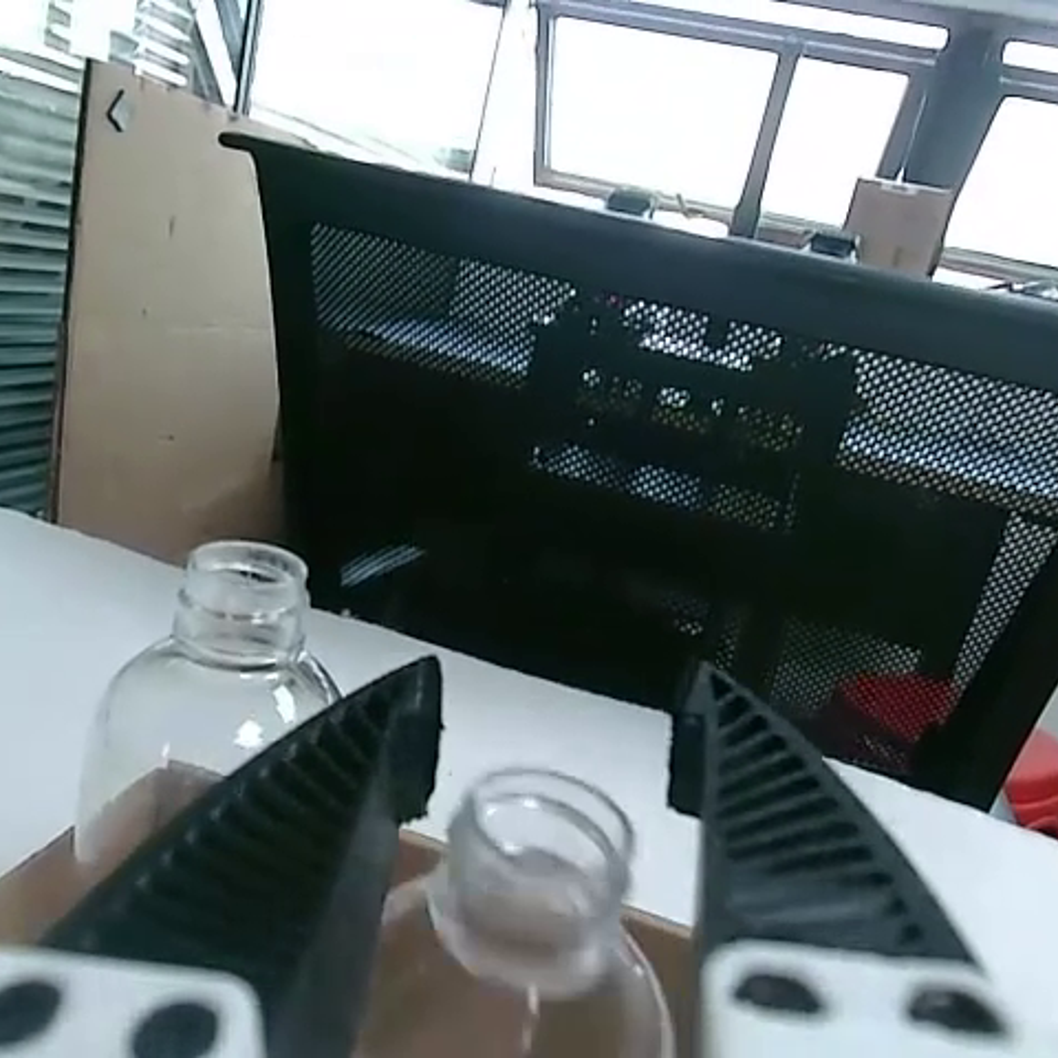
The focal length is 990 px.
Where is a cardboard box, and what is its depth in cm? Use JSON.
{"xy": [895, 219], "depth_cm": 190.2}
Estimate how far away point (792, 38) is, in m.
2.009
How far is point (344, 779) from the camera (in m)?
0.107
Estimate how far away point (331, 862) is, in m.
0.095
